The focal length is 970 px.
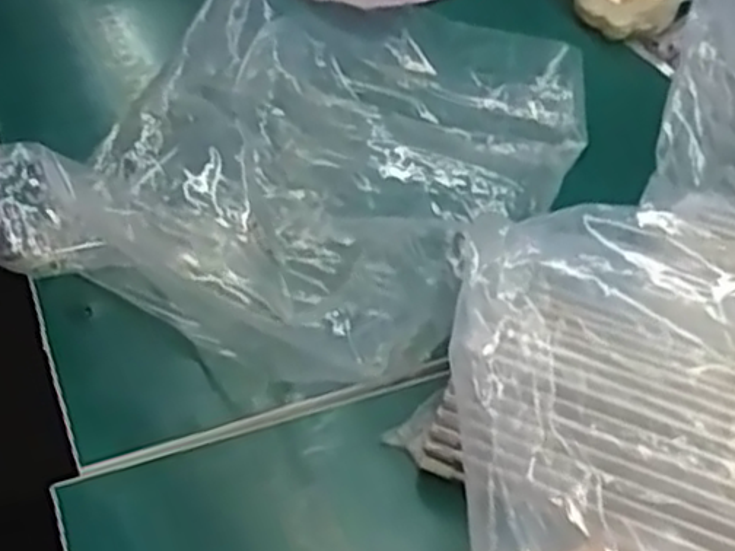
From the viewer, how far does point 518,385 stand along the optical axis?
406mm

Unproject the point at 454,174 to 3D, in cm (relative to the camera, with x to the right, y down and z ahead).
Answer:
(5.2, -6.1, 58.3)

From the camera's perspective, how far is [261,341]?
50.3 cm

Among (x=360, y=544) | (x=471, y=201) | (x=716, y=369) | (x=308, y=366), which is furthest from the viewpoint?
(x=471, y=201)

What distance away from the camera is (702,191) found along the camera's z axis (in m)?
0.491

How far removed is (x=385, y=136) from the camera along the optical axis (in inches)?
23.99

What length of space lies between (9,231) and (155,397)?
115mm

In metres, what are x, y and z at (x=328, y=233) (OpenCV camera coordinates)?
(-0.022, -0.024, 0.554)

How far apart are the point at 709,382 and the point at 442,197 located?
222 mm

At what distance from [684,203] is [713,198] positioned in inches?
0.60

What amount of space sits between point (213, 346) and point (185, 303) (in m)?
0.033

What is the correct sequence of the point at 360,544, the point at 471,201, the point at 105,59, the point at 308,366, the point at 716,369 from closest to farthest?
the point at 716,369 → the point at 360,544 → the point at 308,366 → the point at 471,201 → the point at 105,59

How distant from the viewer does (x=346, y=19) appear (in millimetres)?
695

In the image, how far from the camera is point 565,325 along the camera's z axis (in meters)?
0.403

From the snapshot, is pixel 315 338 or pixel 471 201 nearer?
pixel 315 338

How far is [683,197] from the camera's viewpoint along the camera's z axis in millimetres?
491

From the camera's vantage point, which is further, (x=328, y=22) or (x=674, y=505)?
(x=328, y=22)

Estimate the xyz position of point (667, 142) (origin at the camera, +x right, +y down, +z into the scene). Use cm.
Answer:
(15.3, -6.8, 49.9)

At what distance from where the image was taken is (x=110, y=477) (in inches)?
17.56

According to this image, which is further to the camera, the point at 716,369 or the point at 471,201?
the point at 471,201

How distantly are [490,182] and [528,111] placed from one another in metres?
0.077

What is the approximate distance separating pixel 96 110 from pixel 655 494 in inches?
17.13

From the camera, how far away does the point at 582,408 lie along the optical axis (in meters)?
0.406
